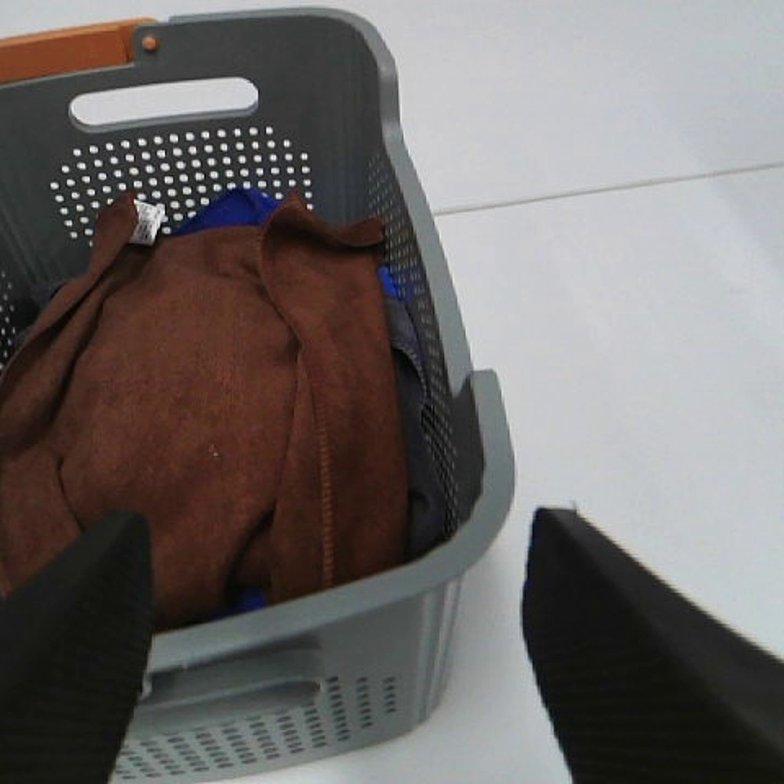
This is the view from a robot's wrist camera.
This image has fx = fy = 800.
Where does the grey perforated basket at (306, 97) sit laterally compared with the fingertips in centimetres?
1.2 centimetres left

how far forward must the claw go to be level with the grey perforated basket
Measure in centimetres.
~42.3 centimetres

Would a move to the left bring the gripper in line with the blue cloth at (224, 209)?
yep

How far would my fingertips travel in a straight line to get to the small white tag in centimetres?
~43.1 centimetres

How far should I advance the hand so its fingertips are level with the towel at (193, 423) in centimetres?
~21.3 centimetres

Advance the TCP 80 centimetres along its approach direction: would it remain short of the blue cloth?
nope

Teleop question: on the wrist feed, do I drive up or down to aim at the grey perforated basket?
up

